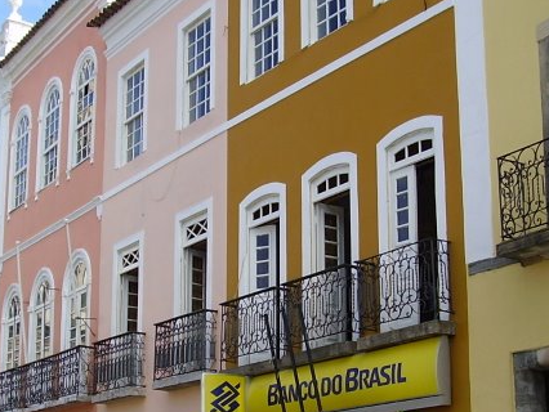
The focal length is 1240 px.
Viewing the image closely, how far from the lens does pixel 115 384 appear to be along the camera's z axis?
18.6 metres

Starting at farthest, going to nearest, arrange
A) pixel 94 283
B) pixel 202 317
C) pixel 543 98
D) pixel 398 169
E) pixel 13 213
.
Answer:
pixel 13 213 > pixel 94 283 > pixel 202 317 > pixel 398 169 > pixel 543 98

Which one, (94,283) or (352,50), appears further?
(94,283)

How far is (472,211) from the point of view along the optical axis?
12150 mm

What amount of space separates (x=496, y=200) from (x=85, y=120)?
1167cm

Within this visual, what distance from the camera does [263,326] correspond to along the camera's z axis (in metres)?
15.1

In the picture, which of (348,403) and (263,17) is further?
(263,17)

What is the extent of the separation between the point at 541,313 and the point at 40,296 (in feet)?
45.2

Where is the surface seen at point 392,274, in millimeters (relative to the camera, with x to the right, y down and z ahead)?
(1246, 729, 13105)

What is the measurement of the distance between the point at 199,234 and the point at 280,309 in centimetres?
343

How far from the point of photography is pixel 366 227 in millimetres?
13739

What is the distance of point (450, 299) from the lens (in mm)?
12273

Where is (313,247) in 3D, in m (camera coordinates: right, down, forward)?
(0.47, 0.50, 14.78)

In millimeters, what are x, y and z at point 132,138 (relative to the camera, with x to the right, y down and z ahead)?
(-2346, -1114, 20402)

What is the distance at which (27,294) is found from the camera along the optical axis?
23.6m

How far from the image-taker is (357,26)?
574 inches

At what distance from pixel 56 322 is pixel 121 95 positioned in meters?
4.31

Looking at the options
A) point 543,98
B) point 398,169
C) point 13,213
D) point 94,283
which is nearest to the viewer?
point 543,98

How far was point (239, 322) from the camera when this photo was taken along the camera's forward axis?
15688mm

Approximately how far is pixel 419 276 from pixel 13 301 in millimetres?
13651

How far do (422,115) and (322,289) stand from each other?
7.71 ft

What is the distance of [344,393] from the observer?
43.4 feet

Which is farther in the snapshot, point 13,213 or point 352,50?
point 13,213
